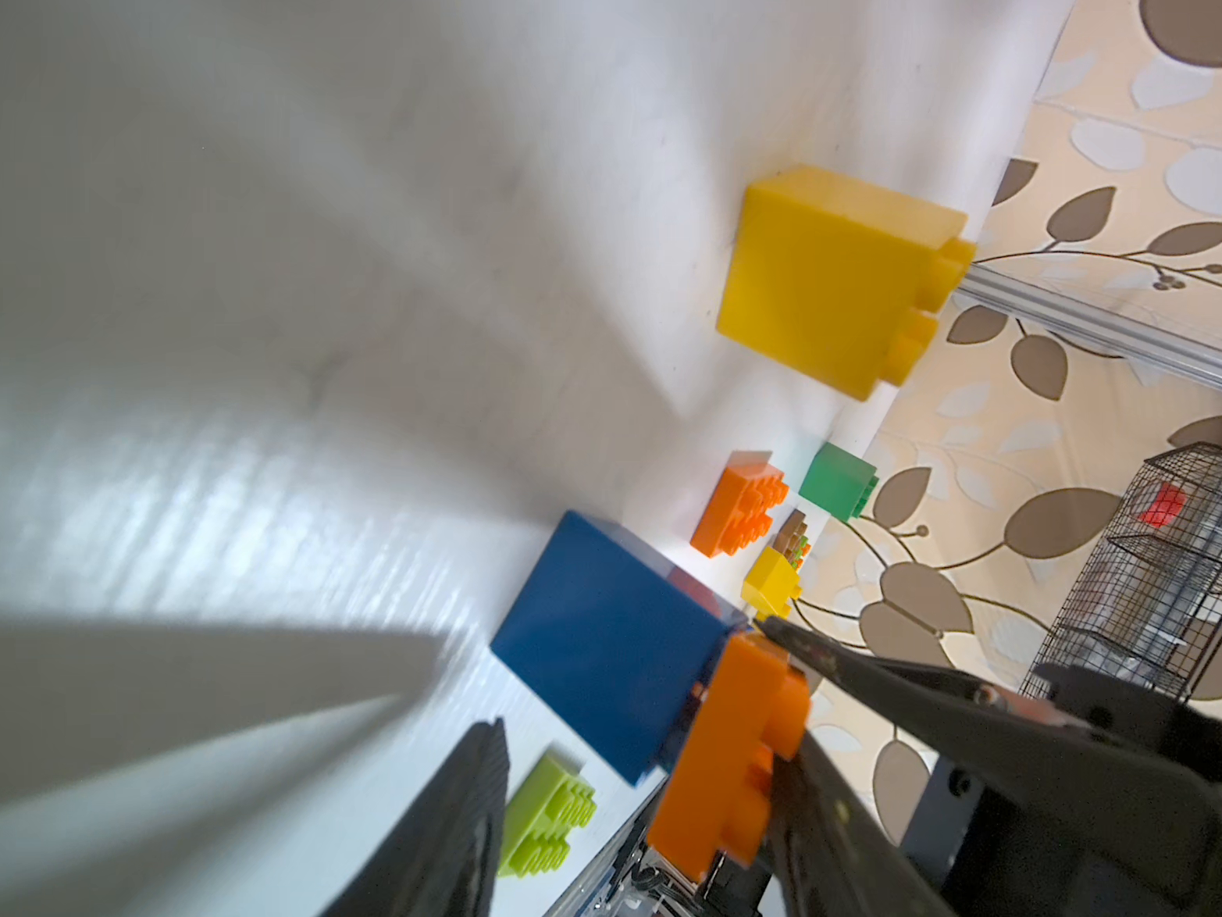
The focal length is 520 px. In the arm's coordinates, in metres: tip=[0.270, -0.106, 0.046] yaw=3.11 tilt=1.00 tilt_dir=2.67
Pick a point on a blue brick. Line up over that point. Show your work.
Blue brick: at (614, 644)
Going straight down, the gripper lands at: (610, 725)
Offset right in the image ≈ 0.010 m
Offset up in the image ≈ 0.007 m
Image right, in the arm's axes = (cos(yaw), sin(yaw)) = (cos(3.11), sin(3.11)) = (-1.000, 0.032)
Image up, in the arm's axes = (-sin(yaw), cos(yaw)) = (-0.032, -1.000)
Move = offset right * image right + offset up * image up = 0.010 * (-1.000, 0.032) + 0.007 * (-0.032, -1.000) = (-0.010, -0.007) m
New position = tip + move = (0.270, -0.106) + (-0.010, -0.007) = (0.260, -0.113) m
Distance to move = sqrt((-0.010)^2 + (-0.007)^2) = 0.012 m
Lined up before the move (within 0.02 m)? 0.012 < 0.02, so yes
